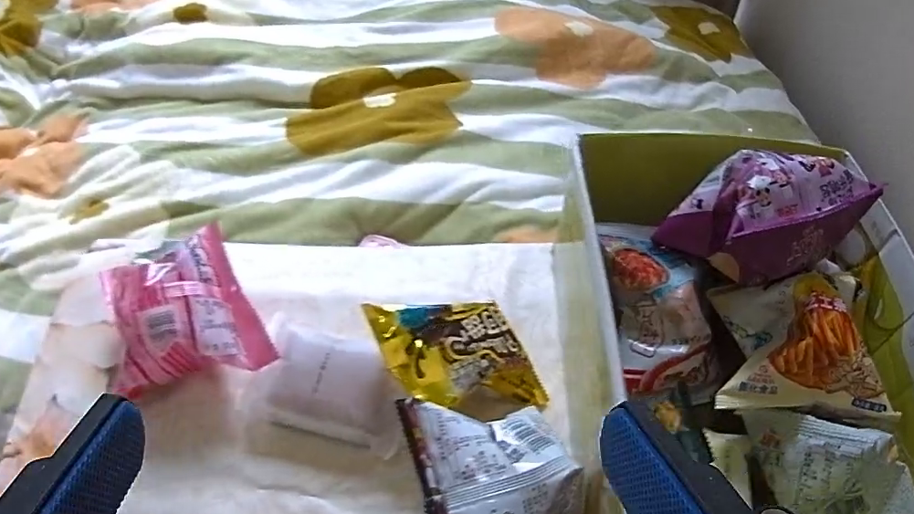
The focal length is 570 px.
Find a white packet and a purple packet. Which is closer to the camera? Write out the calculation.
White packet: at (327, 384), depth ~ 34.4 cm
Purple packet: at (768, 215), depth ~ 25.4 cm
Compare the depths: 25.4 < 34.4
Answer: purple packet
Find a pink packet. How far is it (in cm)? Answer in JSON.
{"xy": [184, 314], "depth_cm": 34.7}
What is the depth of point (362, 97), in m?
0.871
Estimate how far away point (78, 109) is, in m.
0.923
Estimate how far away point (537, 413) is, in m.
0.330
